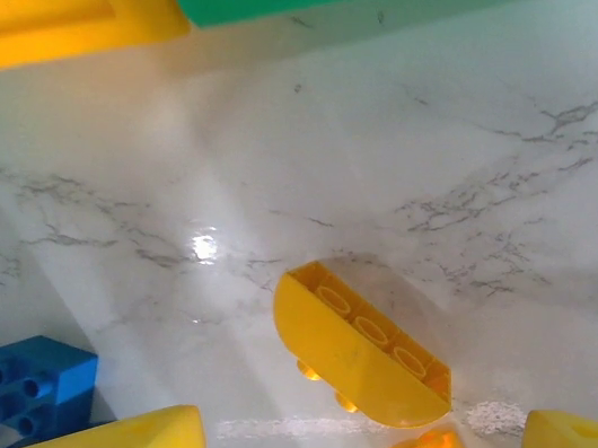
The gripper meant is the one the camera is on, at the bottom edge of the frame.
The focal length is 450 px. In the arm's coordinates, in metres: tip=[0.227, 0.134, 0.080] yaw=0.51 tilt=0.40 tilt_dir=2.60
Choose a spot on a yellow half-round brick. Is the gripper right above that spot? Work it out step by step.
Yellow half-round brick: pixel (361, 352)
Going straight down, the gripper lands at: (391, 372)
Error right in the picture ≈ -0.008 m
Error up in the picture ≈ 0.006 m
Picture right, in the arm's axes = (cos(yaw), sin(yaw)) = (cos(0.51), sin(0.51)) = (0.873, 0.488)
Picture up, in the arm's axes = (-sin(yaw), cos(yaw)) = (-0.488, 0.873)
Move = error right × picture right + error up × picture up = -0.008 × (0.873, 0.488) + 0.006 × (-0.488, 0.873) = (-0.010, 0.001) m
Goal = tip + move = (0.227, 0.134) + (-0.010, 0.001) = (0.217, 0.135) m
Distance to move = √((-0.010)² + 0.001²) = 0.010 m
Lined up (within 0.02 m)? 0.010 < 0.02, so yes
